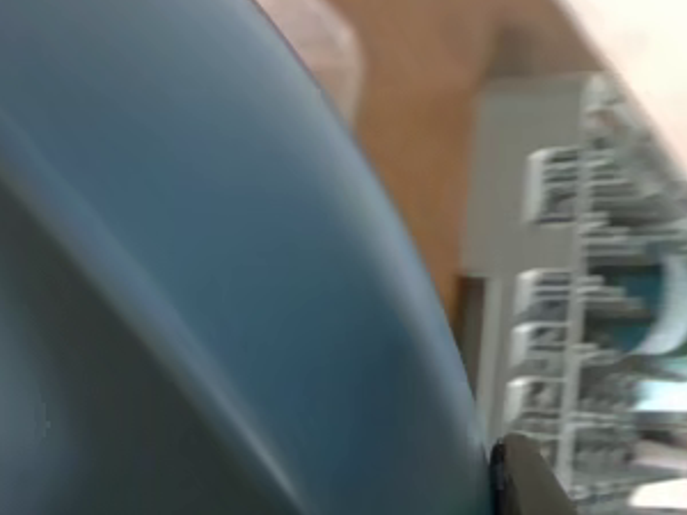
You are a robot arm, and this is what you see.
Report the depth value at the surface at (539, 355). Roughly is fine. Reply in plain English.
The depth is 0.52 metres.
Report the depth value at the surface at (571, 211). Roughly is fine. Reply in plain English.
The depth is 0.53 metres.
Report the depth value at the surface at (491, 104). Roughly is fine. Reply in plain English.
The depth is 0.59 metres.
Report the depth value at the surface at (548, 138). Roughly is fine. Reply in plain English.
The depth is 0.55 metres.
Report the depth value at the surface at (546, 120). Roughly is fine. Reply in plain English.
The depth is 0.55 metres.
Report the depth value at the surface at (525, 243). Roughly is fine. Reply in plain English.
The depth is 0.54 metres.
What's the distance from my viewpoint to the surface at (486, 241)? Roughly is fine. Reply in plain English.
0.56 metres, roughly.
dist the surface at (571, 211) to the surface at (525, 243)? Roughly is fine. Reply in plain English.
Estimated: 0.04 metres.
